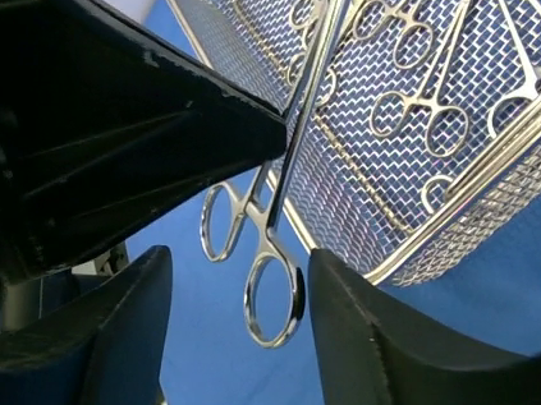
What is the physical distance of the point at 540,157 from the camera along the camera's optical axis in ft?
0.68

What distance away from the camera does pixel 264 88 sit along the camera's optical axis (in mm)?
368

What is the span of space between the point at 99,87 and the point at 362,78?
0.784 feet

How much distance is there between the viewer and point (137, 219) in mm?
131

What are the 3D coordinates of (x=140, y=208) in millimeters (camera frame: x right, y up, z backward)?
(-35, -2, -132)

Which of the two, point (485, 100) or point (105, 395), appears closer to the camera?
point (105, 395)

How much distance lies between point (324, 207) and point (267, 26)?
0.19 m

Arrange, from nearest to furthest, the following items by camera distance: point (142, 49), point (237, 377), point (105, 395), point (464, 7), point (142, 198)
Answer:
point (105, 395), point (142, 49), point (142, 198), point (464, 7), point (237, 377)

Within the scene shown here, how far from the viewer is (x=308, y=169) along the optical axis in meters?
0.31

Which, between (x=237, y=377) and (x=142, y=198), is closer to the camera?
(x=142, y=198)

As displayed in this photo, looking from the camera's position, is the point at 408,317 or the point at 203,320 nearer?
the point at 408,317

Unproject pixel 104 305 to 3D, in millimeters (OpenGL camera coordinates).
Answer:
(-32, -20, -95)

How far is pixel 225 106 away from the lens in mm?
131

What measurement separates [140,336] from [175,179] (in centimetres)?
4.6

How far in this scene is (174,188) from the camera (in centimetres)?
13.7

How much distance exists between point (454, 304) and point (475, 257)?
0.03 meters

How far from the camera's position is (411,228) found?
0.28 m

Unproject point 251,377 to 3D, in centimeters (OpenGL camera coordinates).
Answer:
(-1.4, -12.2, -35.3)

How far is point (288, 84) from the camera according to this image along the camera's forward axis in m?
0.37

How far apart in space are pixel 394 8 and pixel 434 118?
0.259 ft

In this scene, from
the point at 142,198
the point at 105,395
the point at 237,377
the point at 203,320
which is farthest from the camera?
the point at 203,320

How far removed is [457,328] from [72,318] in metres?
0.21

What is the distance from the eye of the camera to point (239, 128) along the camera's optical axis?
138 mm
